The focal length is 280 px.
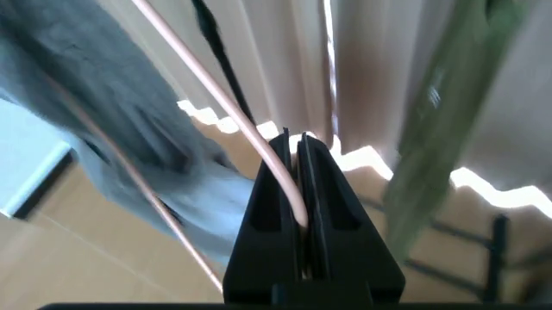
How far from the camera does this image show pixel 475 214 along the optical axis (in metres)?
0.956

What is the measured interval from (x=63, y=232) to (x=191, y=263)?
2.339 feet

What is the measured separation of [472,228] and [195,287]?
103.1 cm

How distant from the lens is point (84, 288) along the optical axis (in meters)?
1.197

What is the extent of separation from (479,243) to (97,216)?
5.221ft

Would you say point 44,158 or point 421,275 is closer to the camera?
point 421,275

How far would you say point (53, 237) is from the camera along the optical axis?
4.407 ft

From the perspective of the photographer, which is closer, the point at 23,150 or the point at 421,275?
the point at 421,275

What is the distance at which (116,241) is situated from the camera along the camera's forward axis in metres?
1.255

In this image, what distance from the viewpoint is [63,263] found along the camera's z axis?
4.174 ft

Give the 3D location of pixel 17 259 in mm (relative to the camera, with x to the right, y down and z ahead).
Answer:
(-1241, 502, 1333)

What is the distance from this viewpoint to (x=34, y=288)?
4.098 feet

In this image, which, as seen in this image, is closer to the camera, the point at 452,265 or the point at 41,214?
the point at 452,265

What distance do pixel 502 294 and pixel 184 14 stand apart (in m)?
1.251

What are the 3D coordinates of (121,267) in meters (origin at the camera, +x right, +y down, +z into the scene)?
(-0.664, 0.484, 1.200)

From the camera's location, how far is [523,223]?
905 millimetres

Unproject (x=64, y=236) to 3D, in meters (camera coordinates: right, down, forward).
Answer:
(-1.012, 0.388, 1.329)

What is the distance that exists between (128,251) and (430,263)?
1204mm

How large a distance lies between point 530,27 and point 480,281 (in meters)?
0.745

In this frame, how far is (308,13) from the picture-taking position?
0.659 meters

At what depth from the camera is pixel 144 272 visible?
116.7 centimetres
